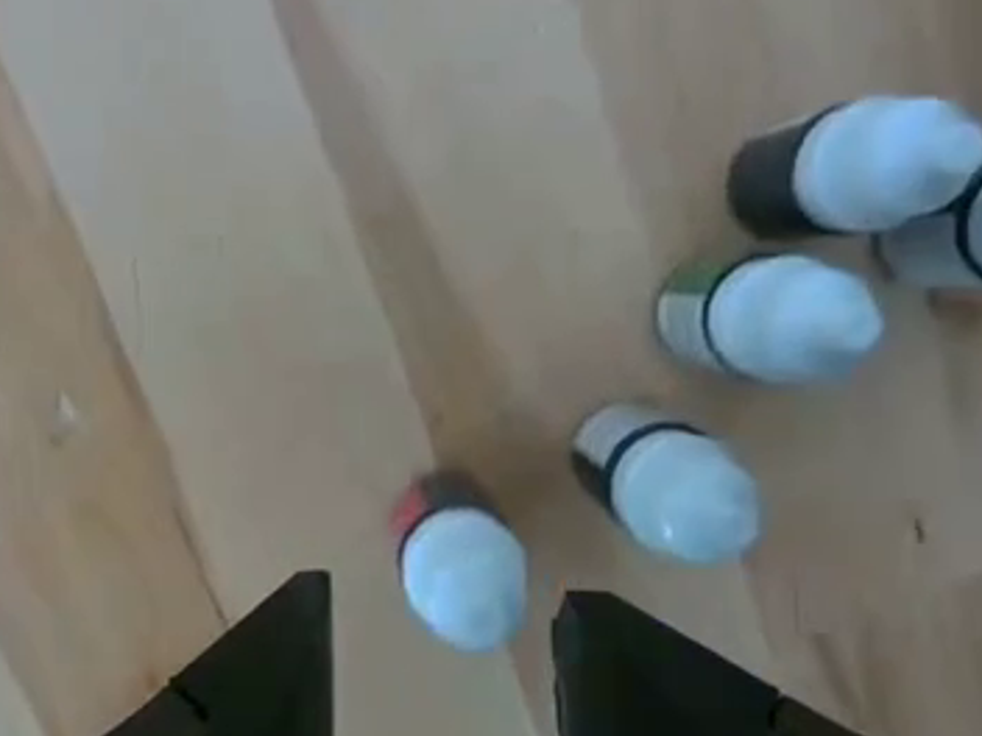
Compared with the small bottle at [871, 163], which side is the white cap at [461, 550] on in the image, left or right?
left
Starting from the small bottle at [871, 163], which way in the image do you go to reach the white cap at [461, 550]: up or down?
down
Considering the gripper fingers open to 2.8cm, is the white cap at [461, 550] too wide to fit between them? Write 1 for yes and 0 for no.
0
